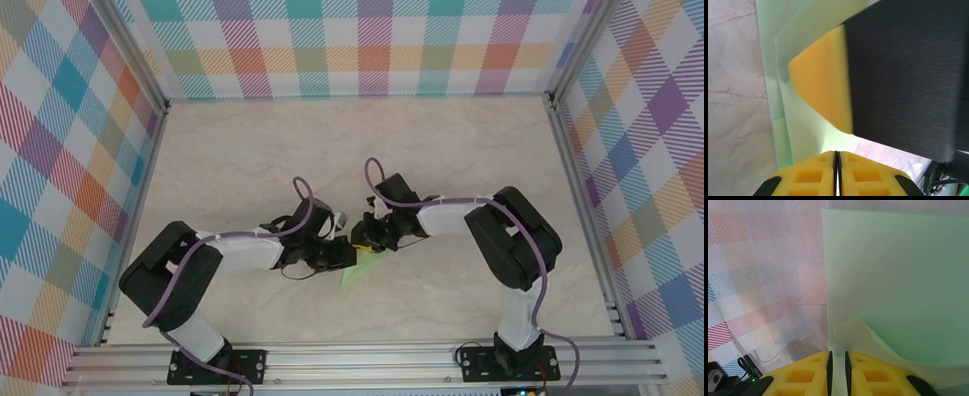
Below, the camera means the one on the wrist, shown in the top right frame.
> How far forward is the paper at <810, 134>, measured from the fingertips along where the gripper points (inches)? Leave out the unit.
0.5
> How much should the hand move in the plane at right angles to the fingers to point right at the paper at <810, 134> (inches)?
left by 0.7, then up by 0.3
